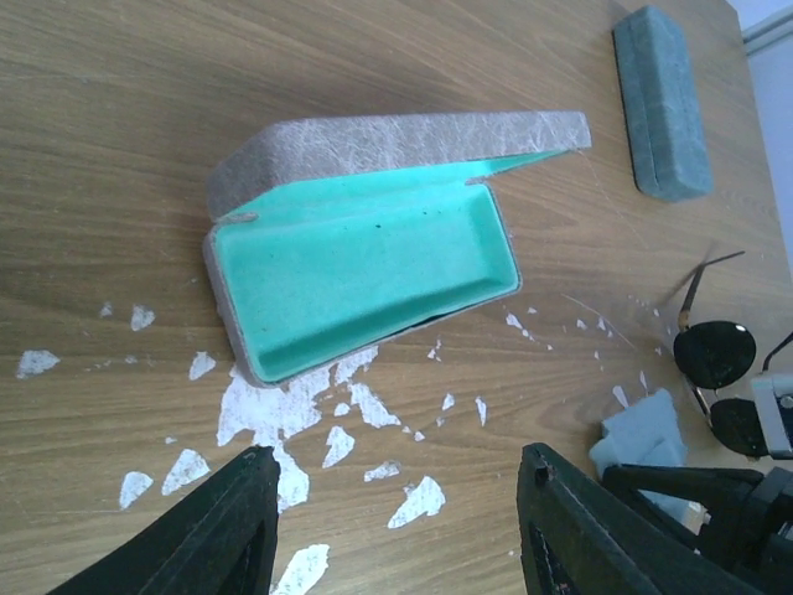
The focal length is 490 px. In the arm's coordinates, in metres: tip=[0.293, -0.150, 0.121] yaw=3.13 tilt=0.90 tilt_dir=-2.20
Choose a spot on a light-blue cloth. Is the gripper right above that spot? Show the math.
Light-blue cloth: pixel (642, 434)
Where the gripper would land: (225, 453)
Gap right in the picture ≈ 0.285 m
Gap up in the picture ≈ -0.001 m
Picture right, in the arm's axes = (cos(yaw), sin(yaw)) = (cos(3.13), sin(3.13)) = (-1.000, 0.012)
Picture up, in the arm's axes = (-sin(yaw), cos(yaw)) = (-0.012, -1.000)
Move = gap right · picture right + gap up · picture up = 0.285 · (-1.000, 0.012) + (-0.001) · (-0.012, -1.000) = (-0.285, 0.004) m
Goal = tip + move = (0.293, -0.150) + (-0.285, 0.004) = (0.008, -0.146) m
Distance to move = √((-0.285)² + 0.004²) = 0.285 m
Lined up (within 0.02 m)? 0.285 ≥ 0.02, so no
